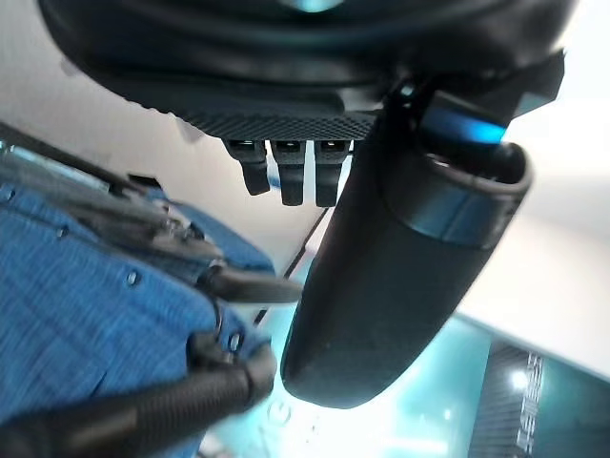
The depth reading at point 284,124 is 7.1 centimetres.
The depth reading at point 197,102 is 5.2 centimetres.
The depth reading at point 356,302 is 6.0 centimetres.
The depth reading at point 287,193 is 18.0 centimetres.
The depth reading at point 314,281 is 6.8 centimetres.
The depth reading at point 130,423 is 9.2 centimetres.
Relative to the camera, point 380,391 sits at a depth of 7.9 centimetres.
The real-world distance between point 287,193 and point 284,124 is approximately 11.0 centimetres.
